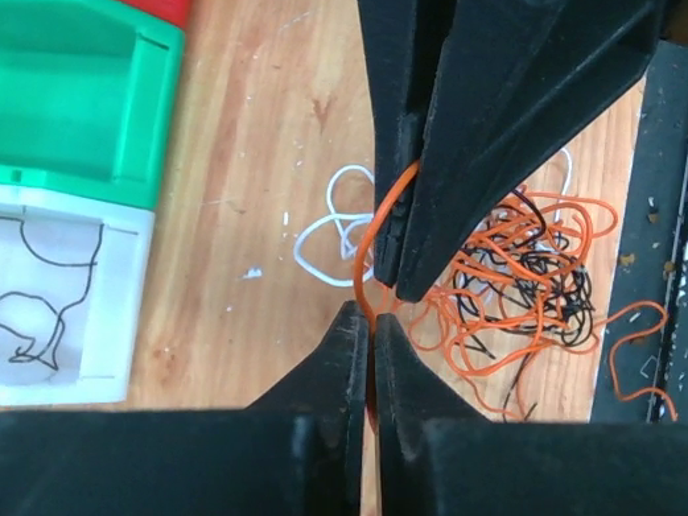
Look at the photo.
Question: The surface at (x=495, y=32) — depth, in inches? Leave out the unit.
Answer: 3.4

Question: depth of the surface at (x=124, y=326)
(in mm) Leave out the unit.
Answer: 359

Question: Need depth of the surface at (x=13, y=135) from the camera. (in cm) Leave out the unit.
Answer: 42.0

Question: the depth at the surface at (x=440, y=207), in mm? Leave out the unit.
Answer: 114

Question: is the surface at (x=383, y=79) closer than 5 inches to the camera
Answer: yes

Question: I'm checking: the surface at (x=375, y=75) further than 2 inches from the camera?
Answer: yes

